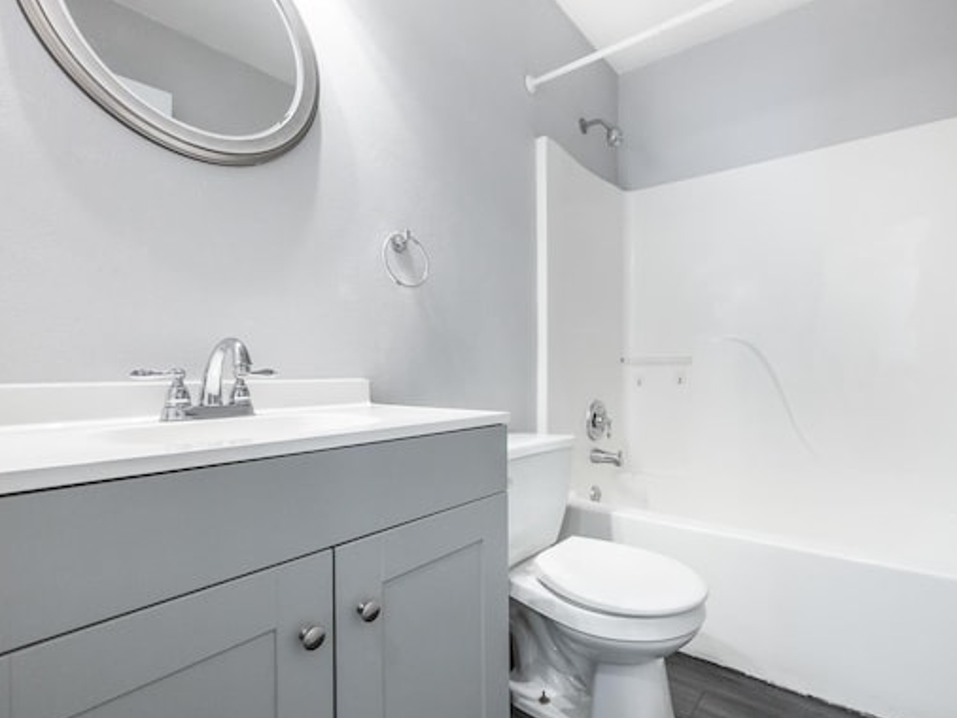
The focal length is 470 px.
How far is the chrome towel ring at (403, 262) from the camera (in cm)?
137.9
